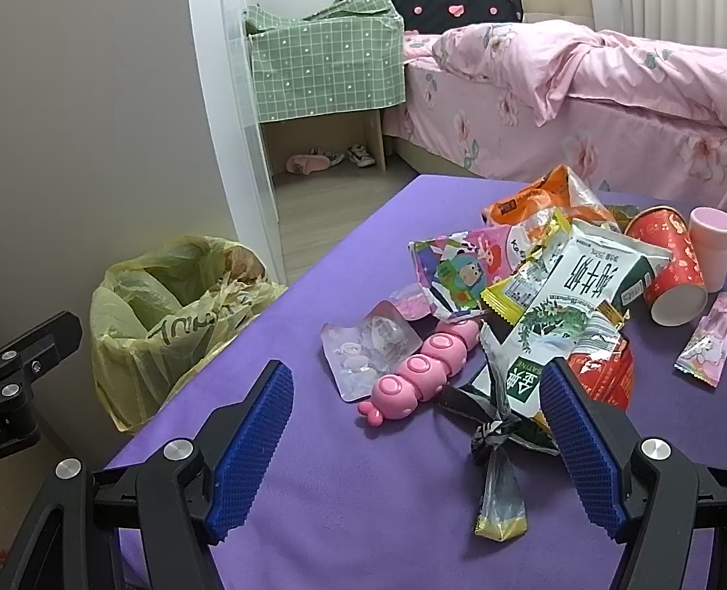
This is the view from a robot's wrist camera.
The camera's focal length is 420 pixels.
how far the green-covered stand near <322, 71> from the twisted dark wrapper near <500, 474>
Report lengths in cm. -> 184.9
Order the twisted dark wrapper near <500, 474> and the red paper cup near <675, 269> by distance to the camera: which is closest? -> twisted dark wrapper
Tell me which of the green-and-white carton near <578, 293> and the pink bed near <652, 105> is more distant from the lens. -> pink bed
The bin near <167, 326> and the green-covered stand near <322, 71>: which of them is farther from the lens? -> green-covered stand
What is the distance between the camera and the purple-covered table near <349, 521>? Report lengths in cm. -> 21.1
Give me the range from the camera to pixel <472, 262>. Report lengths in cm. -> 29.9
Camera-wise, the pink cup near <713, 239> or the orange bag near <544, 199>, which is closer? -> pink cup
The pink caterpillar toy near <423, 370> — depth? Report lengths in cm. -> 26.5
